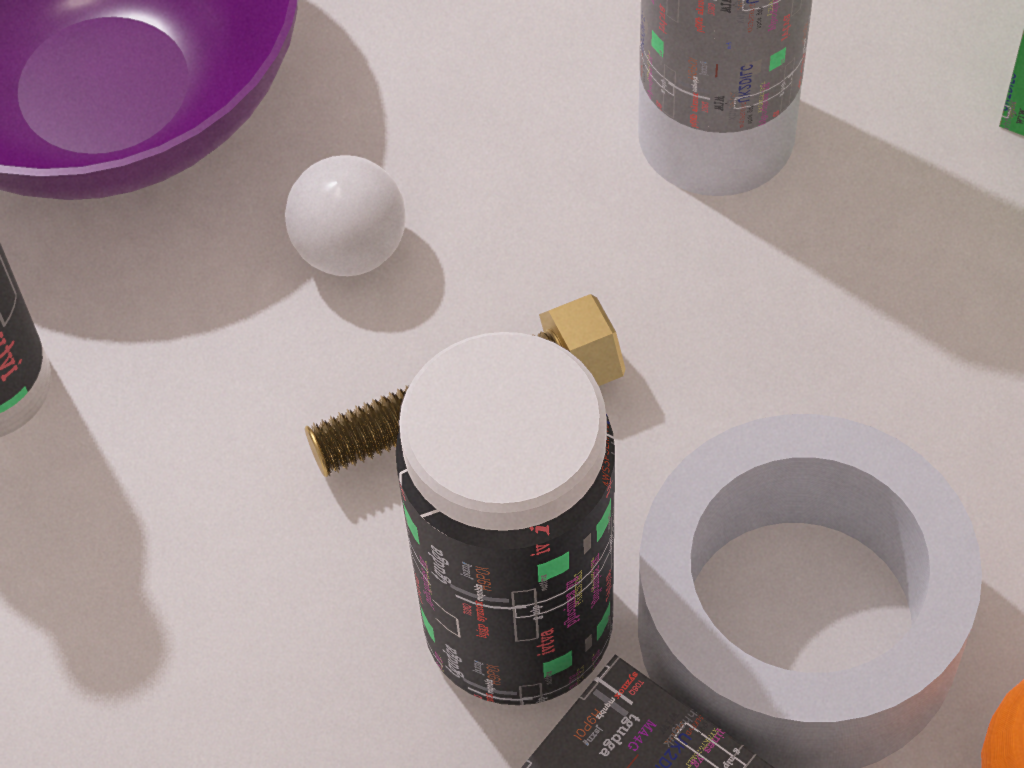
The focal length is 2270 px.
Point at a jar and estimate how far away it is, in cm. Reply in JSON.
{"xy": [510, 515], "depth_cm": 63.3}
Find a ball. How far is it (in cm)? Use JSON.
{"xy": [345, 215], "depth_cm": 80.6}
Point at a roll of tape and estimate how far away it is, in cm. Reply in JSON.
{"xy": [850, 501], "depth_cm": 76.0}
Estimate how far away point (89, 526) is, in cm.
79.3
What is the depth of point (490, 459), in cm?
63.8
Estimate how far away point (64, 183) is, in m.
0.80
